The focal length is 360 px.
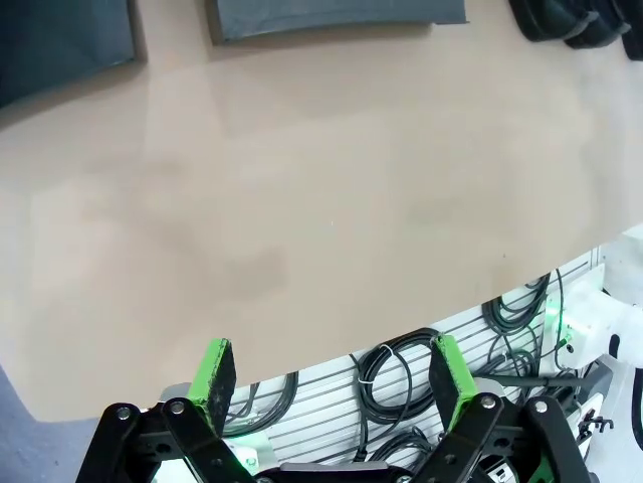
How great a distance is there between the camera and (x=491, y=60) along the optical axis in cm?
34.5

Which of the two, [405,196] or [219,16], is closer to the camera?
[219,16]

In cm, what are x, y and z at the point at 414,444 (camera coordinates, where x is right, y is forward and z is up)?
(17.9, 60.7, -37.8)

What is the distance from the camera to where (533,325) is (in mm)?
653

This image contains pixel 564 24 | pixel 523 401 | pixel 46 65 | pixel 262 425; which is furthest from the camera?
pixel 523 401

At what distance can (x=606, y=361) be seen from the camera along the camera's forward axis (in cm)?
159.6

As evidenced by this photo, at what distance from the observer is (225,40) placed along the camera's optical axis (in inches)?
8.90

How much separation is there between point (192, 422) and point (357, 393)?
51.4 centimetres

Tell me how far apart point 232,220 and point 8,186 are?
22.5 cm

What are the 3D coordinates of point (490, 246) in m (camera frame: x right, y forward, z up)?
(0.199, 0.394, 0.000)

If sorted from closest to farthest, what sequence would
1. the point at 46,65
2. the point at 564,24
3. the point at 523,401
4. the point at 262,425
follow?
the point at 46,65 → the point at 564,24 → the point at 262,425 → the point at 523,401

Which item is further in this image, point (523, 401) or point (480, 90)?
point (523, 401)

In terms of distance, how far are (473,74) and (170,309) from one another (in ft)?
1.287

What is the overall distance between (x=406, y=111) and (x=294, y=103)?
0.362 feet

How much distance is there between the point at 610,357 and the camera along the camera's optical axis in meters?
1.565

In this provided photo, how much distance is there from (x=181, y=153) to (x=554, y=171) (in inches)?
17.37

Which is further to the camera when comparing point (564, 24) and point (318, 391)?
point (318, 391)

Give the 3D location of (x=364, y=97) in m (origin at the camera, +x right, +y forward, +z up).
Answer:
(0.040, 0.317, 0.138)

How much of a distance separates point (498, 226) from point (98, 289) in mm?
429

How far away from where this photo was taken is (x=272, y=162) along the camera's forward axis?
309mm

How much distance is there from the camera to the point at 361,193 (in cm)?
33.6

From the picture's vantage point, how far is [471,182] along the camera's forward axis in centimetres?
36.8

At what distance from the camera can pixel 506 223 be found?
394 millimetres
